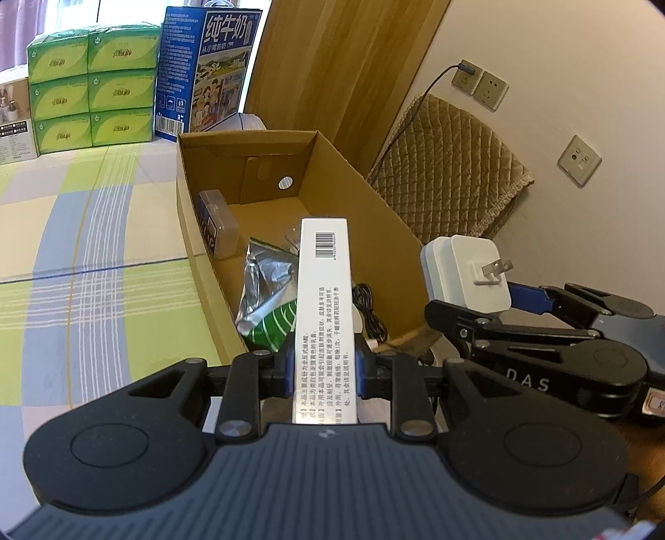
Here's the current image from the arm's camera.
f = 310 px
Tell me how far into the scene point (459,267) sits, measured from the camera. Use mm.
184 millimetres
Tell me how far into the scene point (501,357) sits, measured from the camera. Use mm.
111 millimetres
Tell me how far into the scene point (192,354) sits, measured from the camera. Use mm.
300 millimetres
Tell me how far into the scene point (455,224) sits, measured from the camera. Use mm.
723 millimetres
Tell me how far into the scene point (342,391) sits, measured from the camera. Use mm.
117 millimetres
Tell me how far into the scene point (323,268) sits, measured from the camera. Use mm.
153 millimetres
